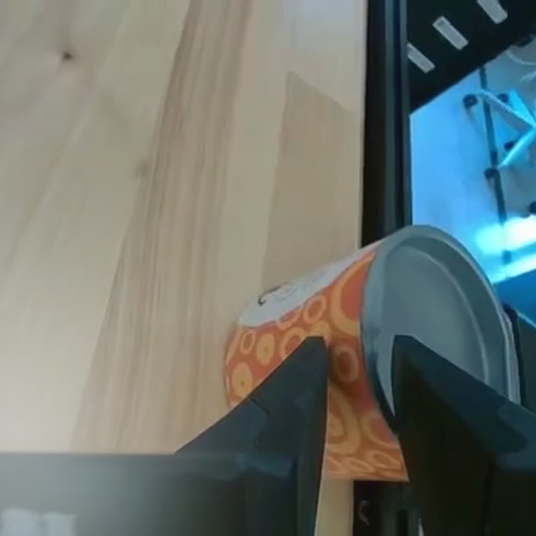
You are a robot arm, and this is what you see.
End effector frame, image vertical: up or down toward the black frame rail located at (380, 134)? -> up
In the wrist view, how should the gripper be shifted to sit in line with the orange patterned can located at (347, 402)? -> left 1 mm, then down 9 mm
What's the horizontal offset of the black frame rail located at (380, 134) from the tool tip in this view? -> right 23 mm
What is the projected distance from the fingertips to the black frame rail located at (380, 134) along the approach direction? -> 139 mm
